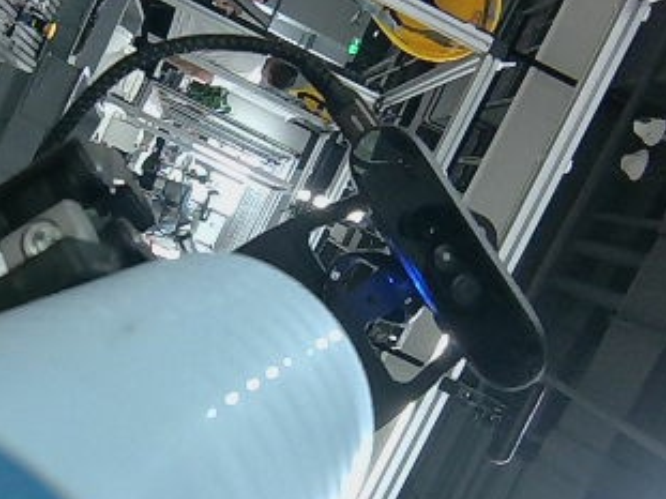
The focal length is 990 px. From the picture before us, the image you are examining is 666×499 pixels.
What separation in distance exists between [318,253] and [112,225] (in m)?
0.094

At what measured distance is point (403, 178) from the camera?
292 millimetres

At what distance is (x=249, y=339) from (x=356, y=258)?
0.468 feet

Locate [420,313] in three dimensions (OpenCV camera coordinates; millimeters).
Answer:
(26, 20, 306)

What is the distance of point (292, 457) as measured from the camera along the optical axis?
0.148 metres

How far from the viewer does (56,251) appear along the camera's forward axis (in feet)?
0.600

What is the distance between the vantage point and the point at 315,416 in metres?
0.160

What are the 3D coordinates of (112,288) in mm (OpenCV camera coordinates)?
(-35, 6, 156)

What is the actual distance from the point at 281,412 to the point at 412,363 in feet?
0.545

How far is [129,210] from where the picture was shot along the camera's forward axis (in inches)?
9.07

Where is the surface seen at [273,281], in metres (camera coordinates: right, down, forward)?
(-0.011, 0.006, 0.185)

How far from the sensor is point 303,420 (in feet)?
0.507

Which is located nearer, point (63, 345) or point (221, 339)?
point (63, 345)

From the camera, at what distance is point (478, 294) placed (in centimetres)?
28.8

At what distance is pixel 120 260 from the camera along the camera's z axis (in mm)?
222

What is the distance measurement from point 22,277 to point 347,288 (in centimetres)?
13.5

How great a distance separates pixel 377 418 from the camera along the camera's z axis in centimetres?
28.7

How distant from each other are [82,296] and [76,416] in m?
0.039
